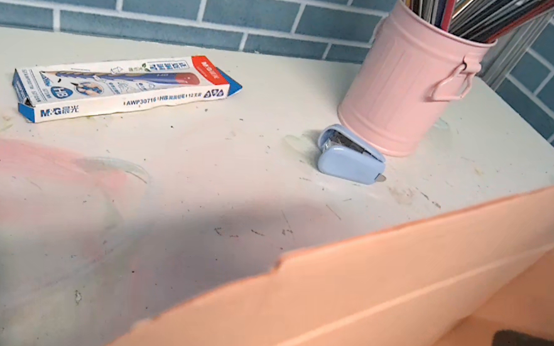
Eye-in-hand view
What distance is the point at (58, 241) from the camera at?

24.5 centimetres.

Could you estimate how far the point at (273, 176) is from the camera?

37.0 centimetres.

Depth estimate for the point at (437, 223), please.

10.5 centimetres.

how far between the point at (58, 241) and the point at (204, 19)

33.7 centimetres.

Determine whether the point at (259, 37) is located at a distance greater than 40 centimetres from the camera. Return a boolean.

True

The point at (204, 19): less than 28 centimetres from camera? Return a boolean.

False

